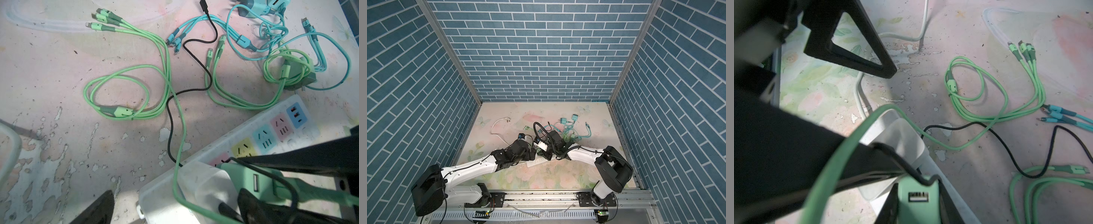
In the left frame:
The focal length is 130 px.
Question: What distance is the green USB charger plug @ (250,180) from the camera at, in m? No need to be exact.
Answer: 0.09 m

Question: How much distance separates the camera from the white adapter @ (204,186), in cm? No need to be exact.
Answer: 9 cm

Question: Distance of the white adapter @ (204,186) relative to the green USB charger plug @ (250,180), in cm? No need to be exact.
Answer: 3 cm

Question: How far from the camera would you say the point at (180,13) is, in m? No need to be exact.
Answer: 0.23 m

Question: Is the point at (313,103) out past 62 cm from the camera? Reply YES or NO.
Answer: NO

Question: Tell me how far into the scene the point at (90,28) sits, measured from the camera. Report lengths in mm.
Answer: 186 mm

